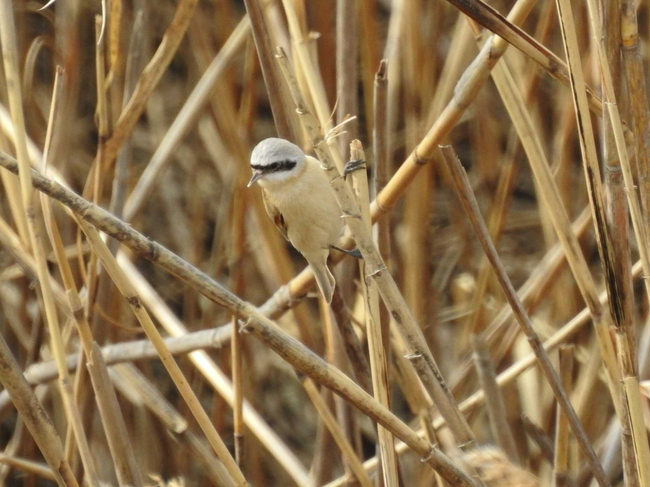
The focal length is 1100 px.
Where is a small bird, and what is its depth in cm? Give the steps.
Position in the image: (300, 204)
Opposite edges: (268, 139), (331, 301)
Apparent span = √((331 - 268)² + (301 - 139)²) = 174 px
True span ≈ 10.5 cm
Distance from the camera = focal length × true span / apparent span = 1100 × 10.5 / 174 = 66.4 cm
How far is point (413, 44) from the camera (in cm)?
72.4
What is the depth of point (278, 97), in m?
0.59
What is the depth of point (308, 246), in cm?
67.5
